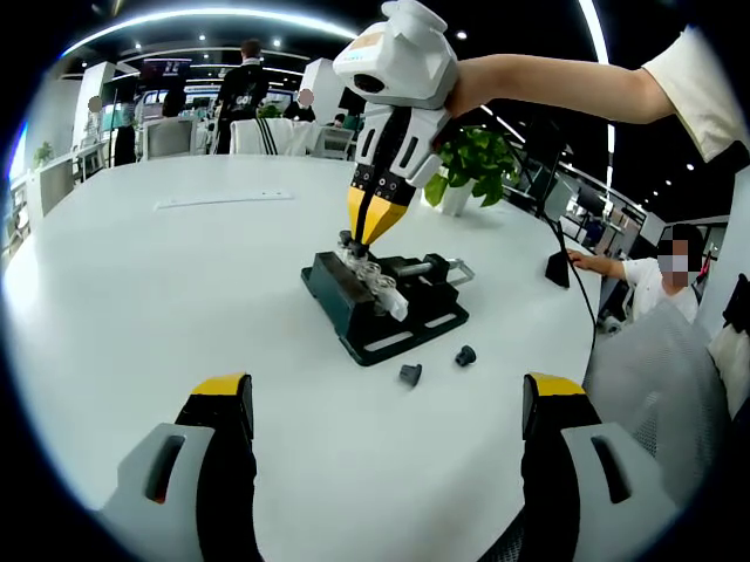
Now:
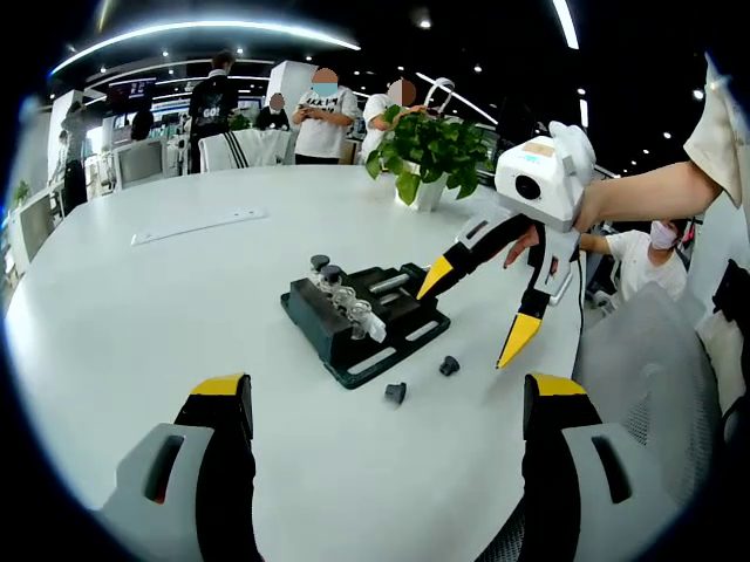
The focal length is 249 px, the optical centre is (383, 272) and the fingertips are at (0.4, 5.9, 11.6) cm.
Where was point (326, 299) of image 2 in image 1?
[350, 273]
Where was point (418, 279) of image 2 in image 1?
[441, 269]
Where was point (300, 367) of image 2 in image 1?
[316, 340]
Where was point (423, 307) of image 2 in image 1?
[443, 298]
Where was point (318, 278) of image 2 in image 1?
[344, 252]
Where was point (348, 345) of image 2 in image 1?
[367, 321]
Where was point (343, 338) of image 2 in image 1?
[364, 311]
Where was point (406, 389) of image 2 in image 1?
[421, 372]
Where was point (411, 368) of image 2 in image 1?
[428, 353]
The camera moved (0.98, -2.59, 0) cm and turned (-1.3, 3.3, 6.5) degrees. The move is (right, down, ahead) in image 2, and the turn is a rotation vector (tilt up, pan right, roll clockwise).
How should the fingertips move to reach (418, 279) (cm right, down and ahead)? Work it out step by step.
In image 1: (441, 269)
Lens distortion: small
Corrected for the turn = (441, 269) rotated by (1.3, -3.3, -6.5) degrees = (425, 258)
Shift in y = 258 − 279 = -21 px
Pixels from centre = 258 − 272 = -14 px
Depth = (focal length × move down − pixels from centre × move ahead) ÷ shift = (249 × (-2.59) − (-14) × 0) ÷ (-21) = (-644.91 − 0) ÷ (-21) = -644.91 ÷ (-21) = 30.7 cm
Right of the camera = (x − centre x) × depth ÷ focal length = (418 − 383) × 30.7 ÷ 249 = 4.3 cm
Down from the camera = (y − centre y) × depth ÷ focal length = (279 − 272) × 30.7 ÷ 249 = 0.9 cm
From the fingertips = (right, down, depth) − fingertips = (4.3, 0.9, 30.7) − (0.4, 5.9, 11.6) = (3.9, -5.0, 19.1) cm
Between the fingers? no
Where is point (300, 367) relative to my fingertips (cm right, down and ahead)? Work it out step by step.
In image 1: (316, 340)
Lens distortion: too large to triangulate
Depth by eye ≈ 20.5 cm
Right of the camera ≈ -7.5 cm
Down from the camera ≈ 8.5 cm
From the fingertips = (right, down, depth) − fingertips = (-7.5, 8.5, 20.5) − (0.4, 5.9, 11.6) = (-7.9, 2.6, 8.9) cm
Between the fingers? no
